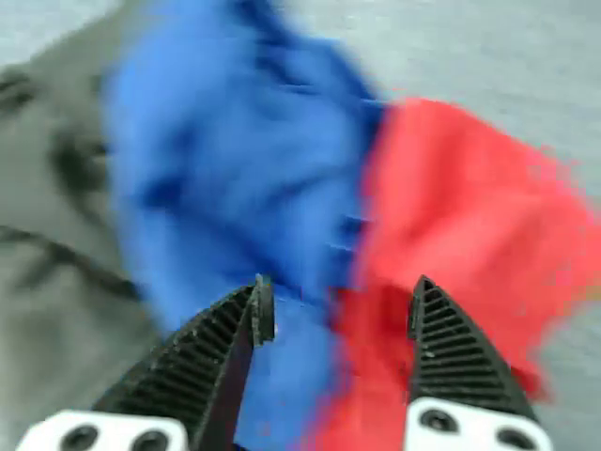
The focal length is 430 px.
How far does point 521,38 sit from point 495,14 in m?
0.02

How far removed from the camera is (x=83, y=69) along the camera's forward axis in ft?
0.80

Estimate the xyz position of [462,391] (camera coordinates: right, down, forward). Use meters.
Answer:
(0.034, 0.033, 0.083)

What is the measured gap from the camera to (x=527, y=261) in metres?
0.21

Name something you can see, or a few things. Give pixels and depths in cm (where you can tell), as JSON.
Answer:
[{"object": "grey shirt", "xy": [47, 236], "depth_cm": 23.4}, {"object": "blue shirt", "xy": [226, 179]}]

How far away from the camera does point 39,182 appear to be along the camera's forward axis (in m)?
0.23

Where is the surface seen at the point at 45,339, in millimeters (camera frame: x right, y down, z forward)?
(-129, 64, 228)

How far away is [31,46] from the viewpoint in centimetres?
24.9

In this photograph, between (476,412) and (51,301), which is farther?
(51,301)

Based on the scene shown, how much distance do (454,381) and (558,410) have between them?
17.8 centimetres

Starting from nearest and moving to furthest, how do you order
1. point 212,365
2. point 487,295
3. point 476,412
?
point 476,412
point 212,365
point 487,295

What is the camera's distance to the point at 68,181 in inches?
9.26

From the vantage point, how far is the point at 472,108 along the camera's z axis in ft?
0.77

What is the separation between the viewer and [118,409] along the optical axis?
80 millimetres

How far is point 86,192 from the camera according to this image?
237 mm

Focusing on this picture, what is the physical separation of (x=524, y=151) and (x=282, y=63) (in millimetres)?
132

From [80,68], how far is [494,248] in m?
0.24

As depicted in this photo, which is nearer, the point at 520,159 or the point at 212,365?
the point at 212,365
